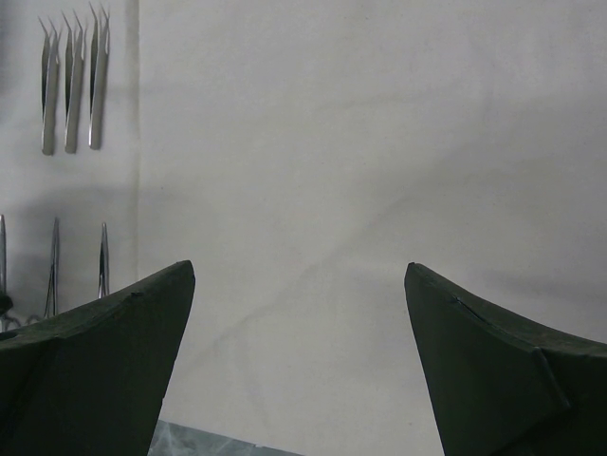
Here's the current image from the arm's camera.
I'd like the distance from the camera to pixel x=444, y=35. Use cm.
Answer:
23.5 cm
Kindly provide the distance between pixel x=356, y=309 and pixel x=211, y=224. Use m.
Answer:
0.128 m
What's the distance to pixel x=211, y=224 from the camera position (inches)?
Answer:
11.5 in
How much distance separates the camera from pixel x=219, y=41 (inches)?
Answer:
11.1 in
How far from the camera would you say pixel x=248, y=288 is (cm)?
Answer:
28.4 cm
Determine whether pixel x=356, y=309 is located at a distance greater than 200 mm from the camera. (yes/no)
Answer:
yes
